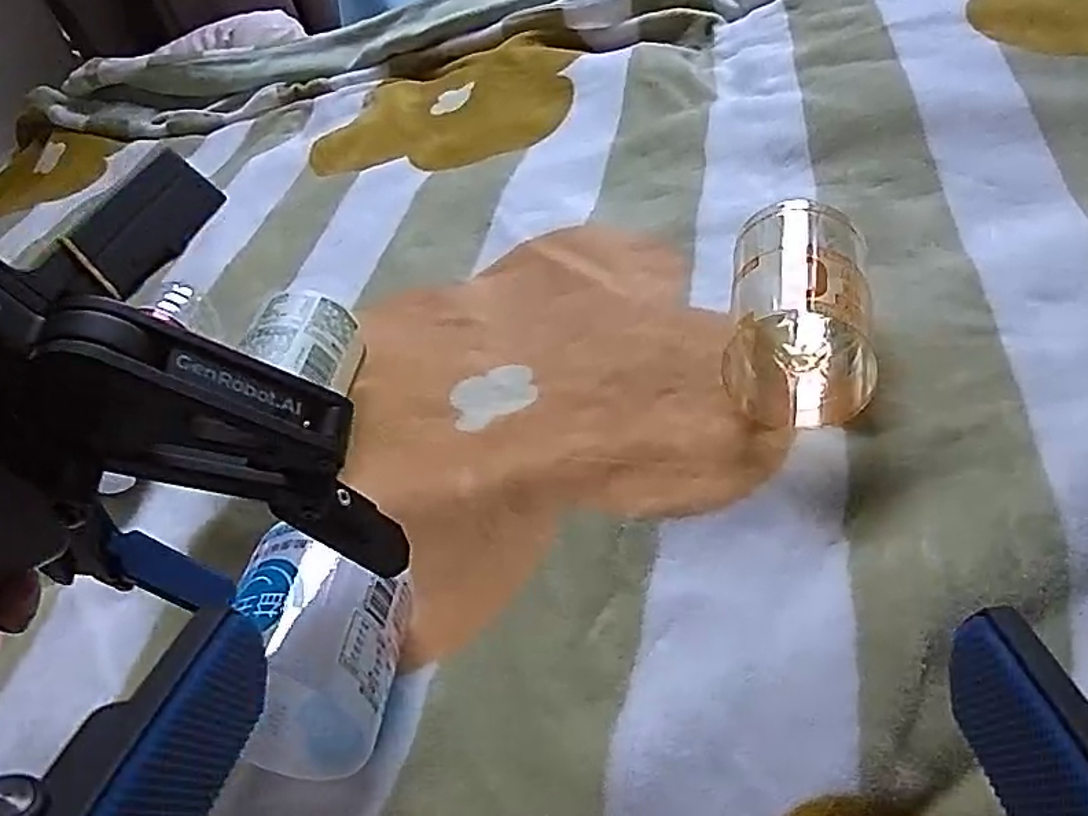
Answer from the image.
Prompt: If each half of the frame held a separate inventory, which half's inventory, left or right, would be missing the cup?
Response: left

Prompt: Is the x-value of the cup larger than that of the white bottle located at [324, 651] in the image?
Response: yes

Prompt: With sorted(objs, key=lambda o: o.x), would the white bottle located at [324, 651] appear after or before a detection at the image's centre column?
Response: before

